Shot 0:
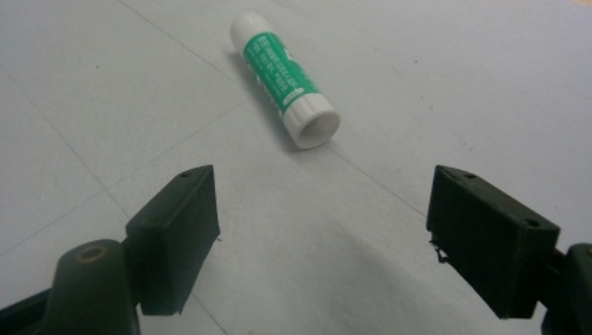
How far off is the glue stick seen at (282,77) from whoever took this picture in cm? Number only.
15.5

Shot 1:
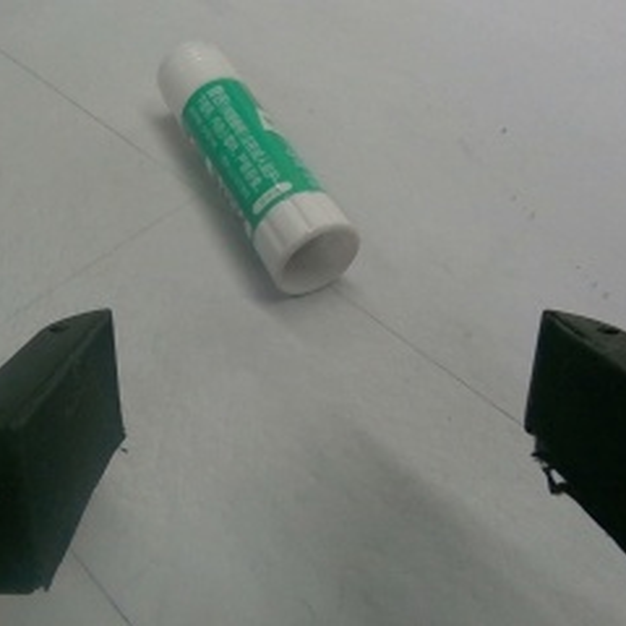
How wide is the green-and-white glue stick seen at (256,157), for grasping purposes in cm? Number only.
2.3

